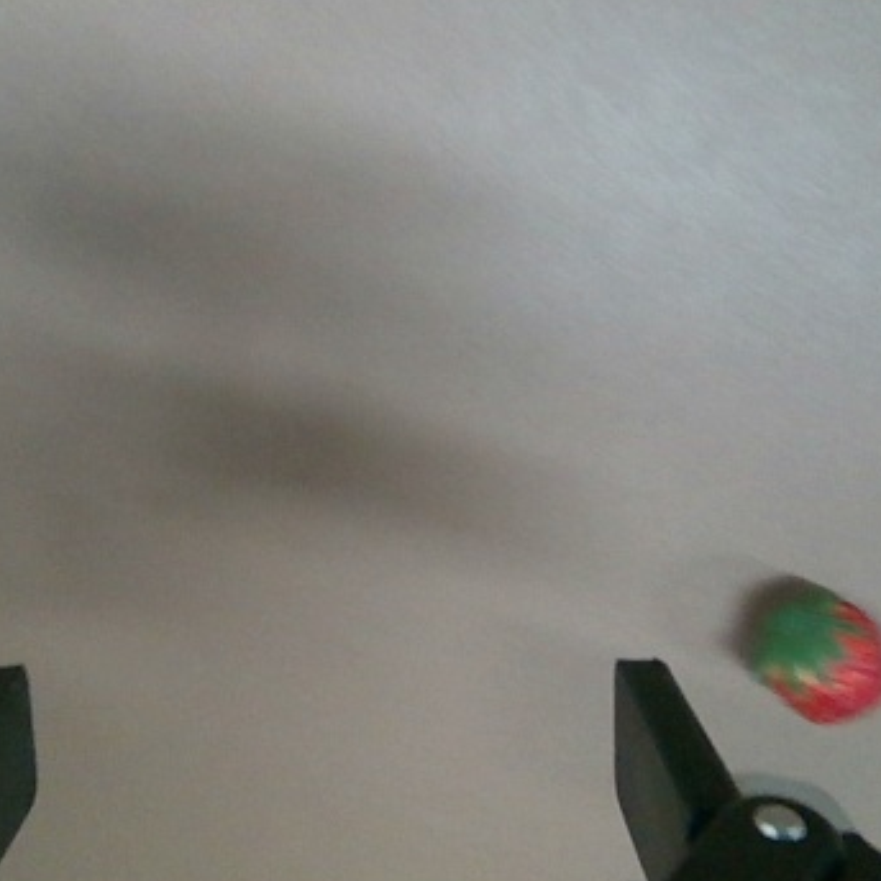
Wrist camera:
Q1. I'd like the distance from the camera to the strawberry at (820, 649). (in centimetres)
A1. 23.9

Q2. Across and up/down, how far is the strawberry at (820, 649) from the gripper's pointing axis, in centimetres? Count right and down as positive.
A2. (11.6, 2.9)

